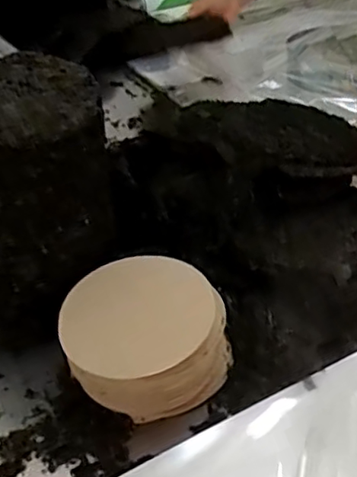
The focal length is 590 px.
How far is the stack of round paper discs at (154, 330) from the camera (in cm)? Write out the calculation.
Opposite edges: (58, 339), (227, 339)
True size ≈ 16.4 cm
Size in pixels = 227 − 58 = 169 px
Depth = focal length × true size / size in pixels = 590 × 16.4 / 169 = 57.3 cm
